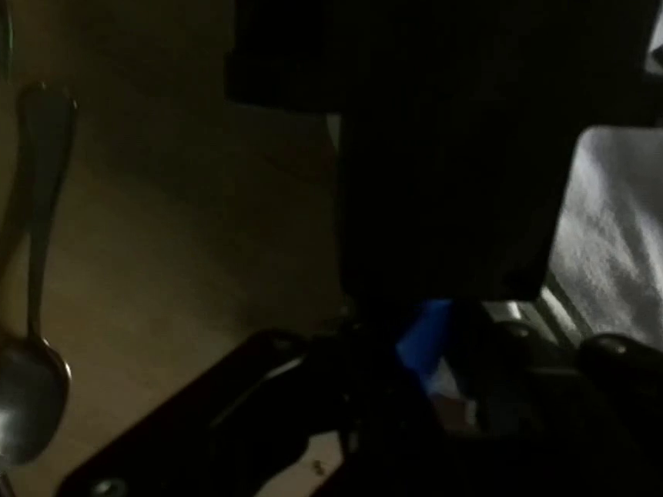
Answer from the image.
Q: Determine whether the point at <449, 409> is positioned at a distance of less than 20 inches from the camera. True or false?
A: True
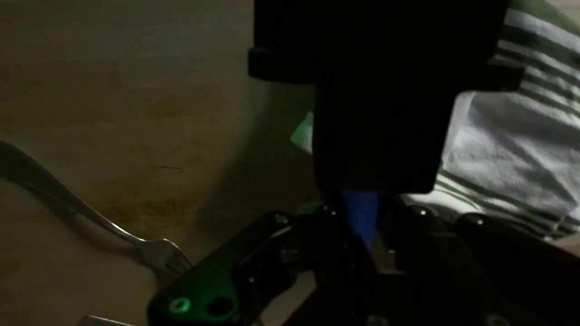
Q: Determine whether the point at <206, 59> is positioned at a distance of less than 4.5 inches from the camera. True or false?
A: False
